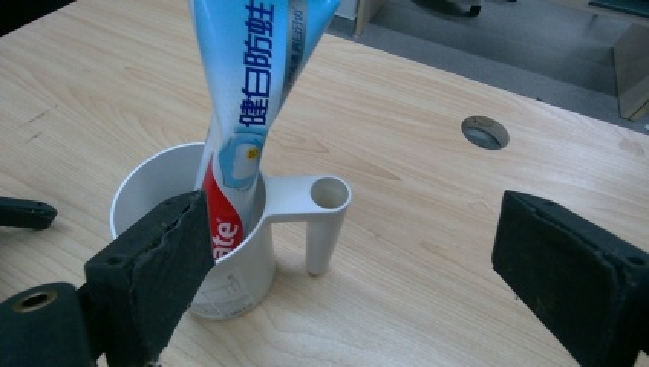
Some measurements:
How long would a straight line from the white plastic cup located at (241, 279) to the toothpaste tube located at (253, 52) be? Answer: Roughly 11.3 centimeters
